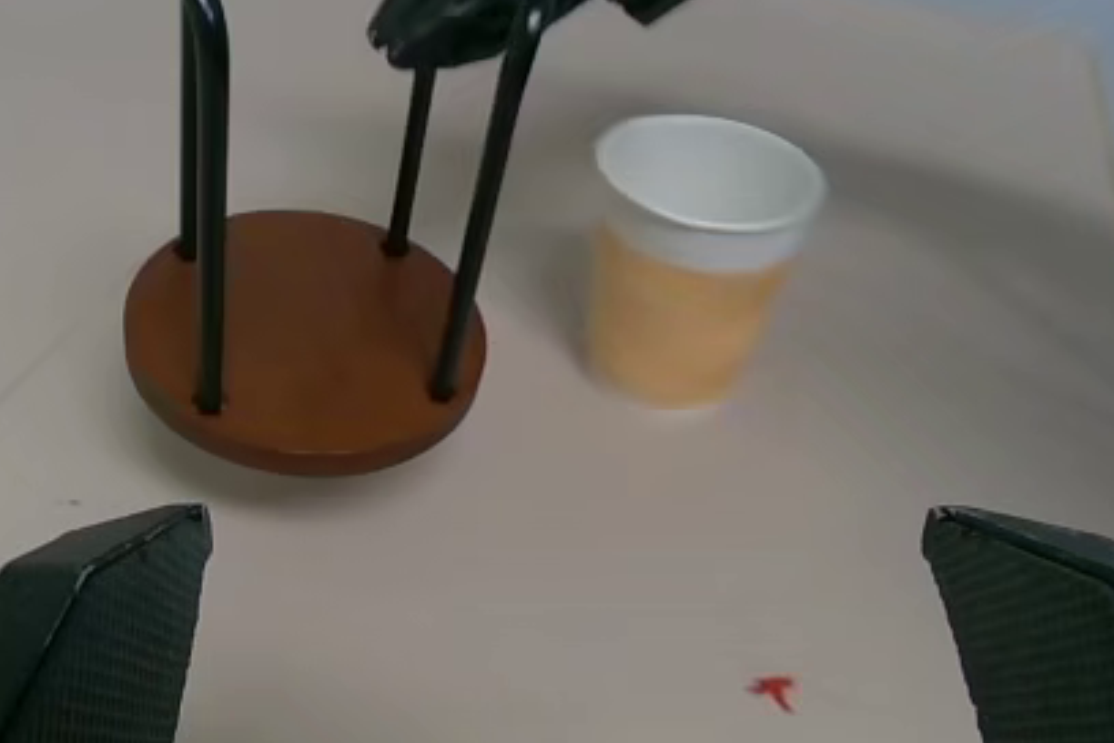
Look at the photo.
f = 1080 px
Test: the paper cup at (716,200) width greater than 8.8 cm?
No
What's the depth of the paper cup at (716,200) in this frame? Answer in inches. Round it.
14 in
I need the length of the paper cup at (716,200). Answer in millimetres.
96 mm
